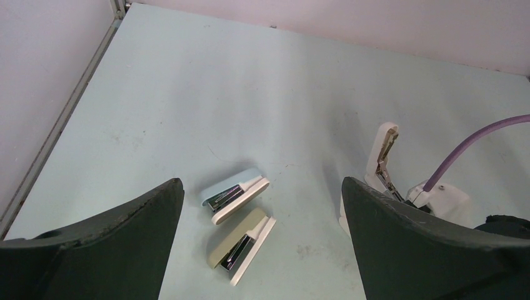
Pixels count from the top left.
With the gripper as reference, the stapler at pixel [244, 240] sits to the left.
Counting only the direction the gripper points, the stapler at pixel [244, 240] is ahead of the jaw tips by 2.2 inches.
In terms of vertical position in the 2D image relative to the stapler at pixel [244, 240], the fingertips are further up.
